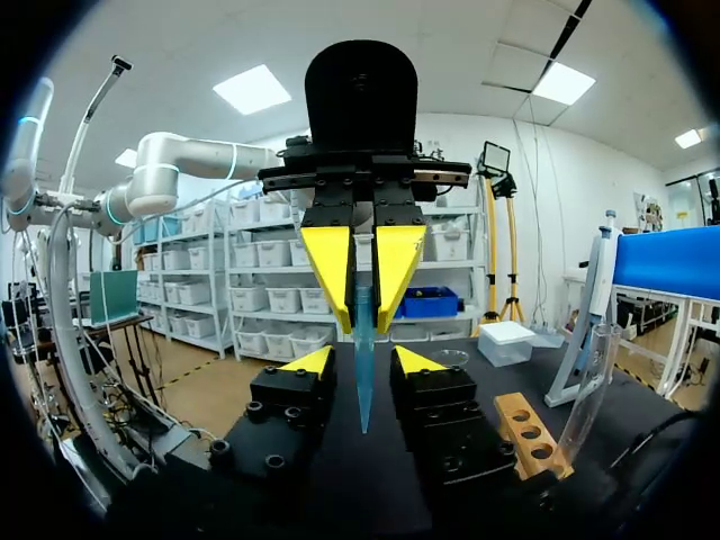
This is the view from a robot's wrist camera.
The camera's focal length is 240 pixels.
pixel x=251, y=352/pixel x=466, y=239 closer to camera: pixel x=466, y=239
pixel x=234, y=333/pixel x=239, y=386 closer to camera: pixel x=239, y=386
depth of pixel x=358, y=243: 6.2 feet
distance from camera to pixel x=478, y=323: 6.5 feet
distance between pixel x=466, y=239 and pixel x=358, y=243: 2.8 feet
dist pixel x=241, y=248 to pixel x=234, y=333: 2.9 feet
